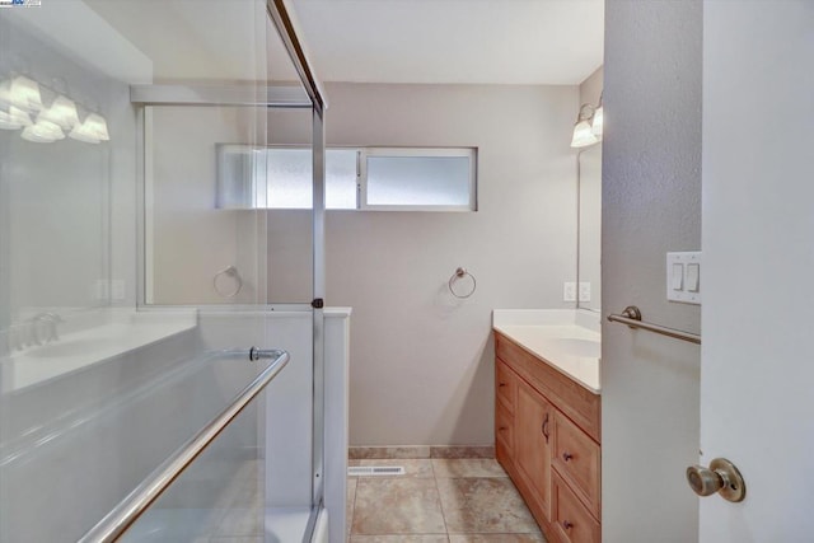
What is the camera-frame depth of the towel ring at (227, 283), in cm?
102.2
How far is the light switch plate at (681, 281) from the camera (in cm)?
82.6
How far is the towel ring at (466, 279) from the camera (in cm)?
232.0
